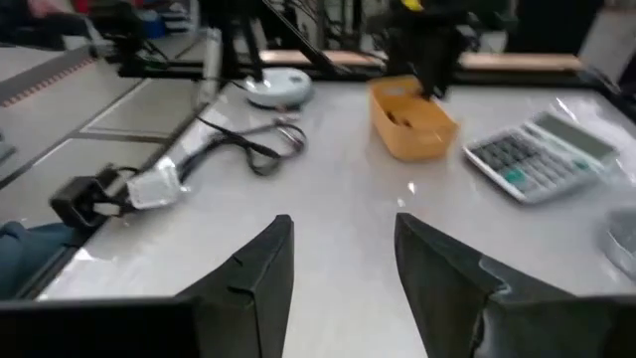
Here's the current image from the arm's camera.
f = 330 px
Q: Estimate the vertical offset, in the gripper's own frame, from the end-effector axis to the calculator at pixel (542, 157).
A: The up/down offset of the calculator at pixel (542, 157) from the tool axis, in the end effector's frame, is 7 cm down.
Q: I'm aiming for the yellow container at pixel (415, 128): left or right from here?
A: I'd say right.
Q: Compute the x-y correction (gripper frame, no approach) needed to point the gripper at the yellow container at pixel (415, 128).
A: The gripper should go 12 cm right and 3 cm down.
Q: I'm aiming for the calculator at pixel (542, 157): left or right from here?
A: I'd say right.
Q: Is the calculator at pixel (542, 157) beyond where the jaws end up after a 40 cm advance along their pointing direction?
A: No
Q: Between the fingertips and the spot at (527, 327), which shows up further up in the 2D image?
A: The fingertips are further up in the 2D image.
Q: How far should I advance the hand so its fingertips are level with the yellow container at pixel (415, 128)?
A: Roughly 32 cm.
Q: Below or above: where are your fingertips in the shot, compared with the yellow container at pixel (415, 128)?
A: In the shot, the fingertips are below the yellow container at pixel (415, 128).
